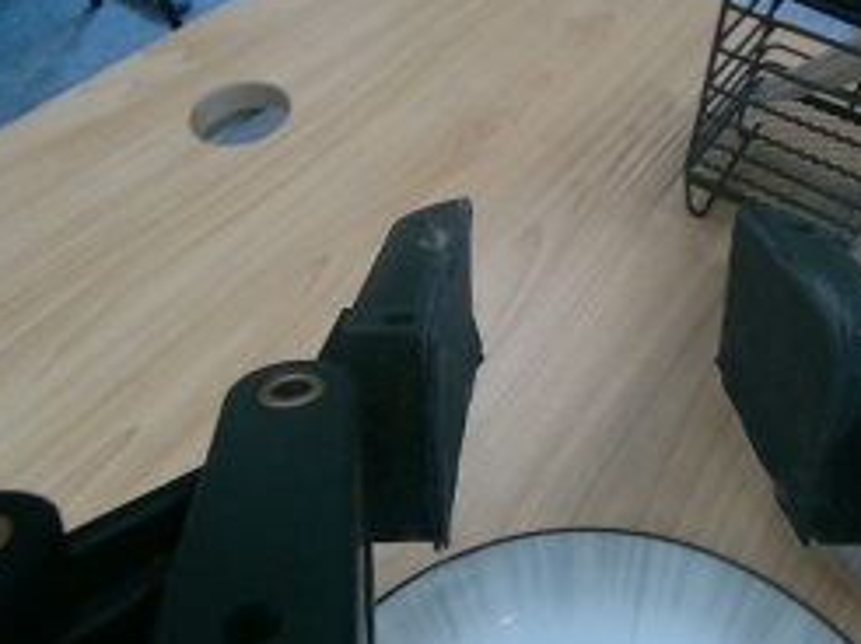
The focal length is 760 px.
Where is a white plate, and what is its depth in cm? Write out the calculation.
Position in the image: (572, 596)
Opposite edges: (390, 596), (789, 596)
Size in pixels = 789 - 390 = 399 px
Real size ≈ 10.5 cm
Depth = focal length · real size / size in pixels = 760 · 10.5 / 399 = 20.0 cm
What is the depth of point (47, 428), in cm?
26.9
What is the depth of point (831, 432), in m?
0.08
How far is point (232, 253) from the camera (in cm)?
32.3
